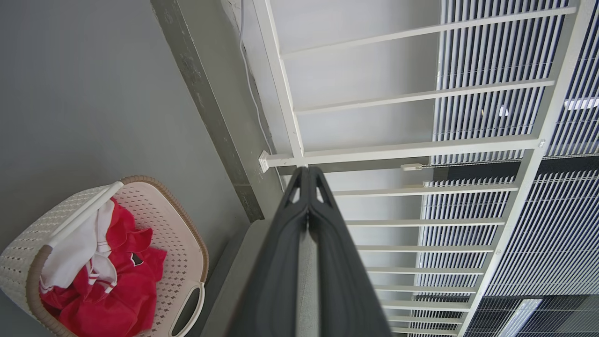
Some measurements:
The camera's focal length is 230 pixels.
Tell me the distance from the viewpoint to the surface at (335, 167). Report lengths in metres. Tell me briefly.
From the viewpoint of this photo, the surface at (335, 167) is 1.151 metres away.
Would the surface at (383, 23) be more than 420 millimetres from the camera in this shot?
Yes
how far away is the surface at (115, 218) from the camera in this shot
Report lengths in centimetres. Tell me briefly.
The surface at (115, 218) lies at roughly 40.8 centimetres from the camera.
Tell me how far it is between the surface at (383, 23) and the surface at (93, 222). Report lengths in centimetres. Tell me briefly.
Straight-line distance, the surface at (383, 23) to the surface at (93, 222): 100.7 centimetres.
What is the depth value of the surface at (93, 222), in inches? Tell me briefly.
From the lens, the surface at (93, 222) is about 14.6 inches away.
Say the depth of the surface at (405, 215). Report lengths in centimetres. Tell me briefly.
The distance between the lens and the surface at (405, 215) is 122.8 centimetres.
